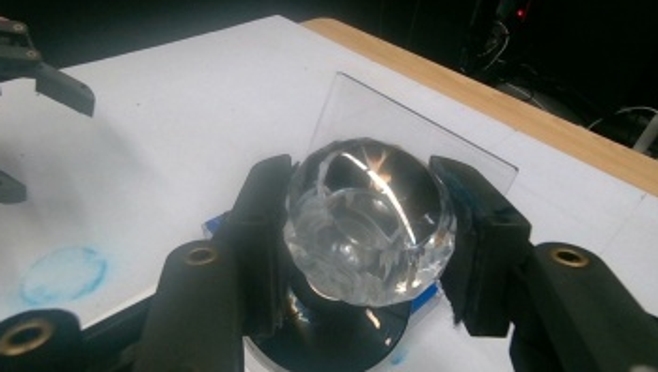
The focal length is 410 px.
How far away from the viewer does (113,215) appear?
29.5cm

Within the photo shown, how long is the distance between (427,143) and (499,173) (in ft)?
0.150

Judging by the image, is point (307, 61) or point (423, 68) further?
point (423, 68)

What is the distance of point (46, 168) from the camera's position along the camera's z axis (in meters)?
0.329

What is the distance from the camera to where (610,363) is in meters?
0.048

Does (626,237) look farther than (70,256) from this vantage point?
Yes

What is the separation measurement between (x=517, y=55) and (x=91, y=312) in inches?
81.58

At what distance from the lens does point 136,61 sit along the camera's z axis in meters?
0.479

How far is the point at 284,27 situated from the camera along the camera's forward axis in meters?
0.581

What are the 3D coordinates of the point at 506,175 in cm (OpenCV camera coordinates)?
(9.4, -0.5, 21.7)

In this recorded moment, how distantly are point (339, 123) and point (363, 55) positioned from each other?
30.8 cm

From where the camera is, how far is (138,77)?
44.8 centimetres

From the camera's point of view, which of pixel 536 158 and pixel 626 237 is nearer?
pixel 626 237

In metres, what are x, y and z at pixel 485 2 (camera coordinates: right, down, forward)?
(0.662, -0.773, 1.704)

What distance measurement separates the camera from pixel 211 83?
448 mm

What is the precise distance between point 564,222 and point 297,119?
0.248m

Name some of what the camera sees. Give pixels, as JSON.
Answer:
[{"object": "faceted clear-knobbed stamp", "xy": [367, 222]}]

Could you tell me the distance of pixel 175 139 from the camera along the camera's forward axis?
0.366 metres
